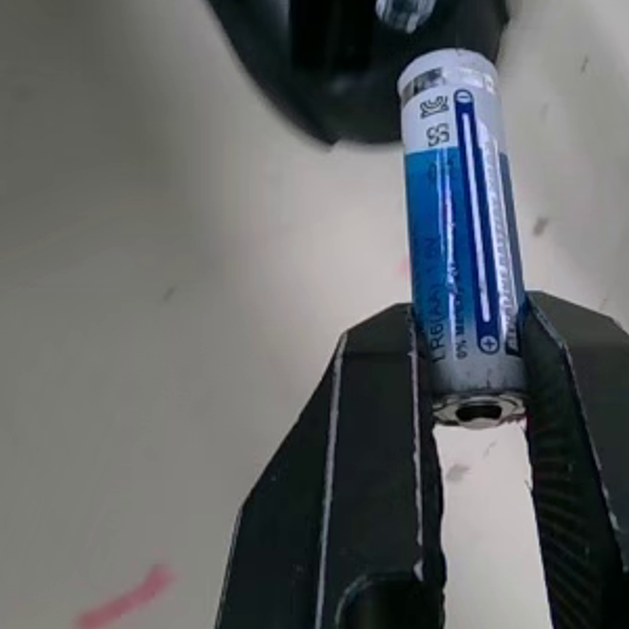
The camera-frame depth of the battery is 99 millimetres.
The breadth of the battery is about 13 millimetres.
